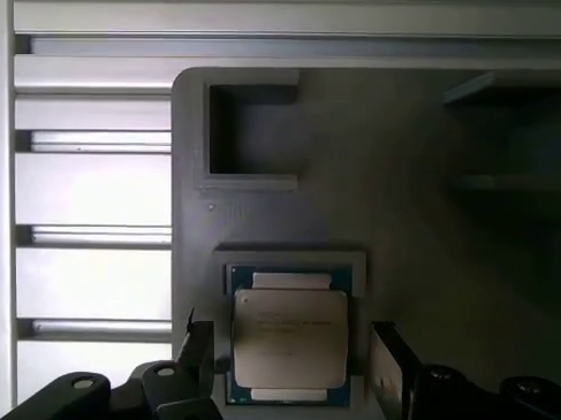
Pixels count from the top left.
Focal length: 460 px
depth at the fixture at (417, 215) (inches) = 7.2
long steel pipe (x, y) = Not in this picture
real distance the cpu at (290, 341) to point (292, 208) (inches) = 2.0
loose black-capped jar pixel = Not in this picture
